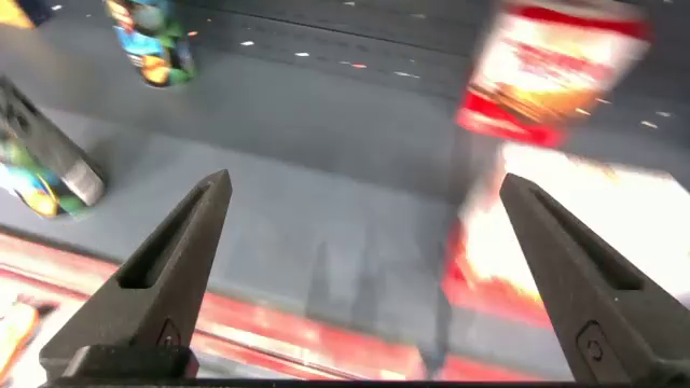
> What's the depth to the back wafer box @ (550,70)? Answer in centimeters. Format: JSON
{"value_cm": 37.8}
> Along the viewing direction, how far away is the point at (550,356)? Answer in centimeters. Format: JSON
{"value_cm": 28.7}
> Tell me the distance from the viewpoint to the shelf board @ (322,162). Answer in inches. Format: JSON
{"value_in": 15.6}
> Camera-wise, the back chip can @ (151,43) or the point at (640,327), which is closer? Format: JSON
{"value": "point at (640,327)"}
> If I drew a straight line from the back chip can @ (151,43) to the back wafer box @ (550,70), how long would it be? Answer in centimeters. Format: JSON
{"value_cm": 44.8}
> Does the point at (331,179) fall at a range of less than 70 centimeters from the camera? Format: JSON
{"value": true}
